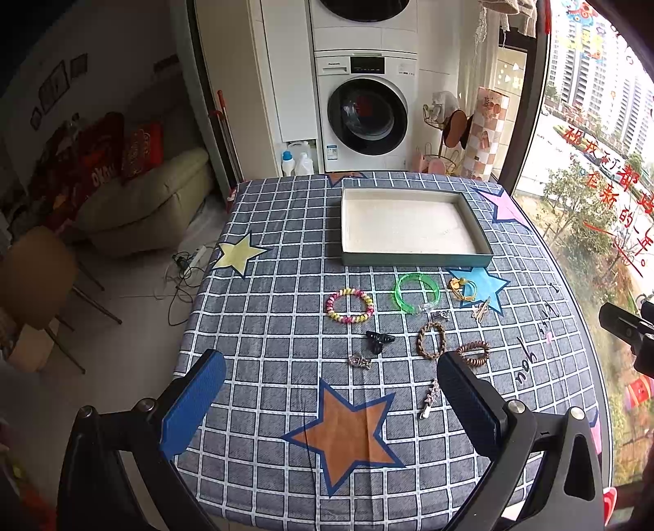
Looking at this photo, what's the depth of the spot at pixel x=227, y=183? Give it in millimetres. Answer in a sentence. The spot at pixel x=227, y=183 appears at a camera distance of 1348 mm.
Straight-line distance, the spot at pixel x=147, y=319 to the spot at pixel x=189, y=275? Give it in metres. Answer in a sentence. The real-world distance between the spot at pixel x=147, y=319 and the spot at pixel x=189, y=275 is approximately 0.335 m.
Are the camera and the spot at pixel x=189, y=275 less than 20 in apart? nope
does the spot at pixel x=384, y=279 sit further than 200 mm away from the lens yep
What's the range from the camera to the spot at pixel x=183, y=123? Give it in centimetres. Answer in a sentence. The range from the camera to the spot at pixel x=183, y=123 is 110.4 cm.
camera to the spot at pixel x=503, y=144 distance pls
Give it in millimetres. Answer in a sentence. The estimated depth of the spot at pixel x=503, y=144 from the camera is 1074 mm.
